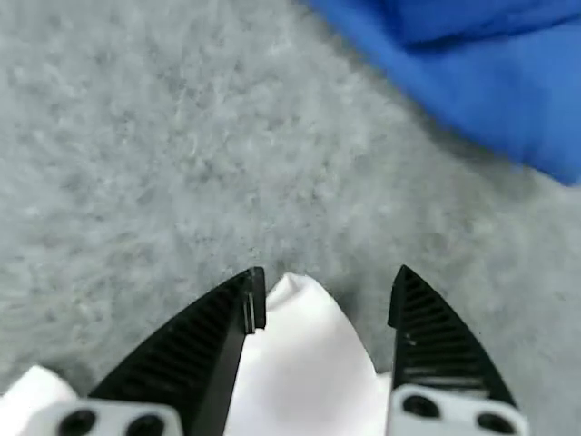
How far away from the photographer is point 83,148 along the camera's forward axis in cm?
12.8

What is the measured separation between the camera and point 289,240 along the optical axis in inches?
6.02

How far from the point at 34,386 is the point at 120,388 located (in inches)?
3.18

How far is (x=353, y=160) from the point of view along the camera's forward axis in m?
0.149

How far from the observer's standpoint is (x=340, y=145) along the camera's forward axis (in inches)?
5.78

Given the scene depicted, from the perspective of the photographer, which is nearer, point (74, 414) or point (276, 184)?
point (74, 414)

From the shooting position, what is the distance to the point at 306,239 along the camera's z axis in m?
0.154

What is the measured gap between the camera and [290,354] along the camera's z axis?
150 millimetres

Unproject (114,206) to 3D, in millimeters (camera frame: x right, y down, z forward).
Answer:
(-53, -2, 134)

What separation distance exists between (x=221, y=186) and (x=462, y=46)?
94mm

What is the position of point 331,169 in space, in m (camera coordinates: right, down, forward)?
(0.019, -0.016, 0.148)

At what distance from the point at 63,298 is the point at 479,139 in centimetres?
15.6

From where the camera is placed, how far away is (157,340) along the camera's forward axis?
0.096m

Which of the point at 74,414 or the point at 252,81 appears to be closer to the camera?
the point at 74,414

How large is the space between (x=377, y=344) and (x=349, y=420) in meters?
0.031

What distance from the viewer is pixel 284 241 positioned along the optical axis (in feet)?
0.501

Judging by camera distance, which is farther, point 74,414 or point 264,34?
point 264,34

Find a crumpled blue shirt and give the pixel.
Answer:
[490, 82]
